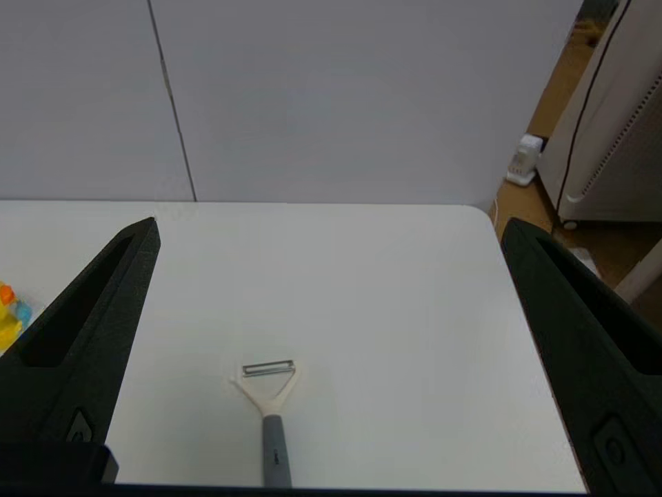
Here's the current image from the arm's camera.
Question: Farther one, the spot at pixel x=627, y=465 or the spot at pixel x=354, y=360?
Answer: The spot at pixel x=354, y=360

Question: I'd like to know the distance between the spot at pixel x=641, y=224 and the spot at pixel x=569, y=67. No need to be exact.
Answer: 110 cm

Question: Is the spot at pixel x=108, y=301 less than 4 cm out from the lens?
Answer: No

Question: how far away is the spot at pixel x=627, y=465 from the spot at pixel x=108, y=301
No need to be exact.
Answer: 10 cm

Question: Which of these is closer to the viewer: the spot at pixel x=596, y=150 or the spot at pixel x=569, y=67?
Answer: The spot at pixel x=596, y=150

